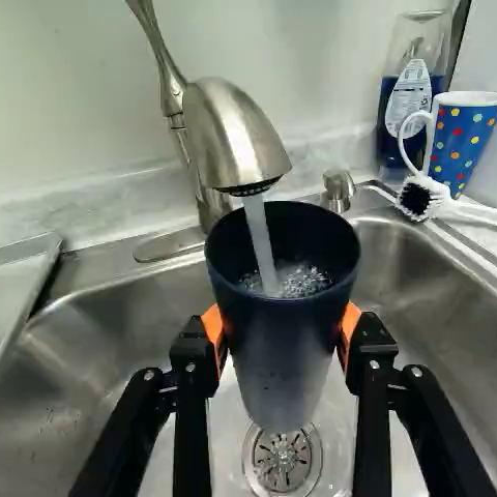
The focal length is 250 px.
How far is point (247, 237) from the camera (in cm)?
14.7
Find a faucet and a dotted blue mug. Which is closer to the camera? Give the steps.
Faucet: at (230, 147), depth ≈ 12.8 cm
Dotted blue mug: at (462, 119), depth ≈ 31.9 cm
Compare the depths: 12.8 < 31.9
Closer: faucet
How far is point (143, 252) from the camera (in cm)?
38.1
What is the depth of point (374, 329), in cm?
13.2
